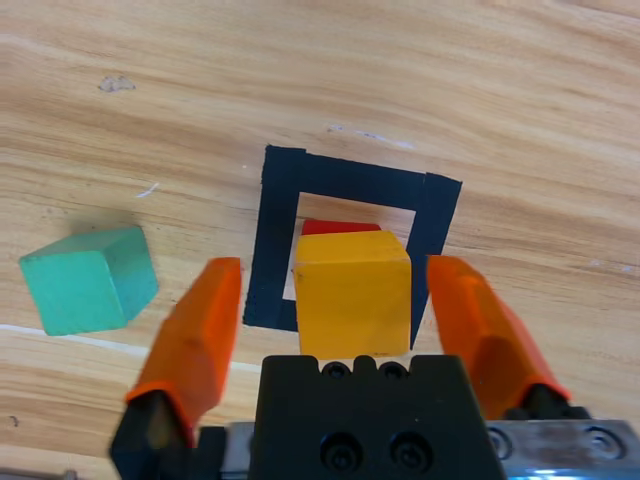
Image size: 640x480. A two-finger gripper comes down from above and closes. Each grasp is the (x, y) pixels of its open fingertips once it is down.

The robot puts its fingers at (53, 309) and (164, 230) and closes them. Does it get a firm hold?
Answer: Yes

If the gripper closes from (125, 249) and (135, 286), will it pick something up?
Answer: No

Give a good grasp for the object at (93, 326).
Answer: [[75, 203], [129, 332]]

